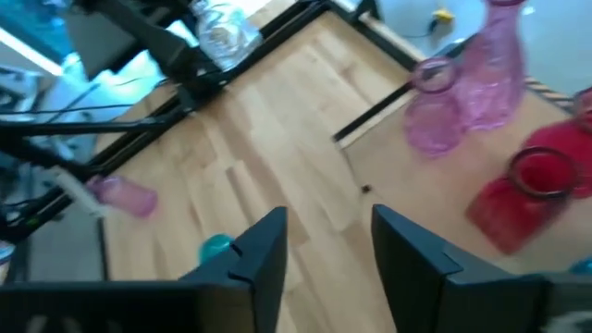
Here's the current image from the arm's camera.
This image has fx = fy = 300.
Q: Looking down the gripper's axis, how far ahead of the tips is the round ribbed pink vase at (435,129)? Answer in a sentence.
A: Only counting the approach direction, the round ribbed pink vase at (435,129) is forward of the fingertip plane by 185 mm.
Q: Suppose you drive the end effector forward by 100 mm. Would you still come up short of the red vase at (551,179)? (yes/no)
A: No.
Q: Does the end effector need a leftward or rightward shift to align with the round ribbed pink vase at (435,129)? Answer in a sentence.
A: To grasp the round ribbed pink vase at (435,129), the jaws have to slide right.
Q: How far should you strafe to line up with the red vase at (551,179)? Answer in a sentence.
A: The arm's lateral step to align the jaws with the red vase at (551,179) is 145 mm right.
